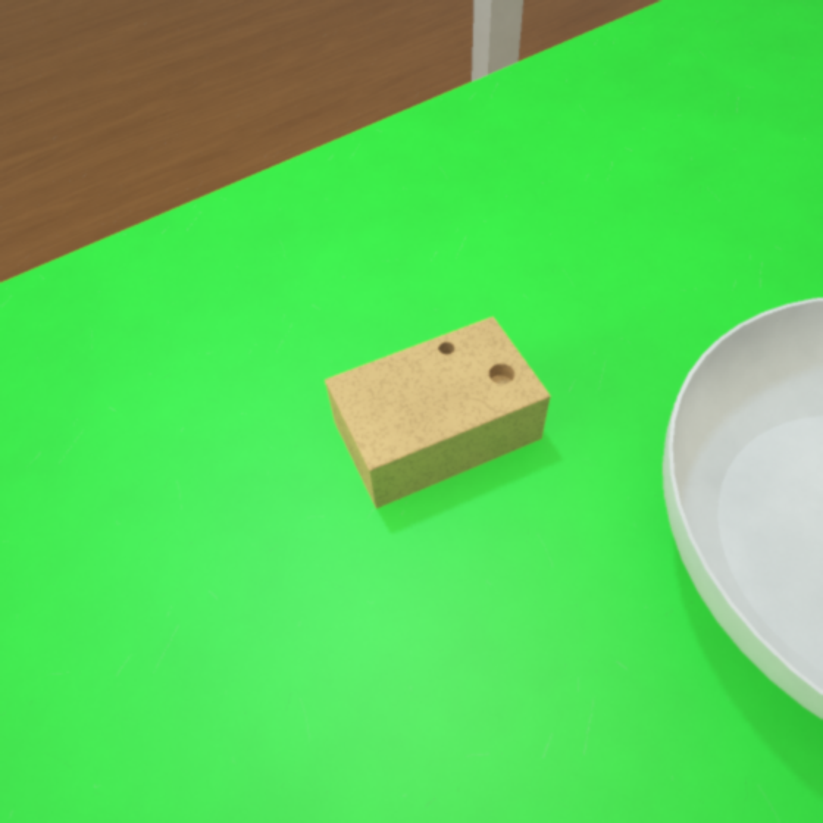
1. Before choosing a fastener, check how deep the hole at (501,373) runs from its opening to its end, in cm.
about 1.1 cm
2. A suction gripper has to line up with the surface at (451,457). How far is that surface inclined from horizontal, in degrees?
about 90°
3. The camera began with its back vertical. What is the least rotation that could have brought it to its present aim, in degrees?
about 55°
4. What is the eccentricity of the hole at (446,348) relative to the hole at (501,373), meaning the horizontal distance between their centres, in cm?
about 3.7 cm
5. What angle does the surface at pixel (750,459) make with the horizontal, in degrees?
about 0°
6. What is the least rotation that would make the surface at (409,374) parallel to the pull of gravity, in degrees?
about 90°
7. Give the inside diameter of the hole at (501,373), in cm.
about 1.5 cm
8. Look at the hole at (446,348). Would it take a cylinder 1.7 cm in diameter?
no
